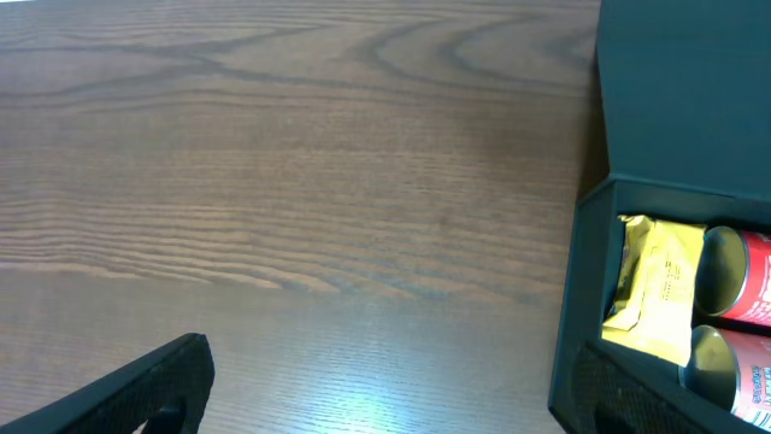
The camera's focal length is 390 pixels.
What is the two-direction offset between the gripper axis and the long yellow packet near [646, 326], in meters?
It's 0.200 m right and 0.135 m down.

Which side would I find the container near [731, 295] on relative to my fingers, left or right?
Looks like right.

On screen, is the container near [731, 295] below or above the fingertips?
In the image, the container near [731, 295] is above the fingertips.

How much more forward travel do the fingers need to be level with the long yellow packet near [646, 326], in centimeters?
About 16.2 cm along the axis.

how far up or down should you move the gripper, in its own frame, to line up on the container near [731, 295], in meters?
Move 0.096 m down.

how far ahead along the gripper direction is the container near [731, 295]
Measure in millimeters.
Still 149 mm.

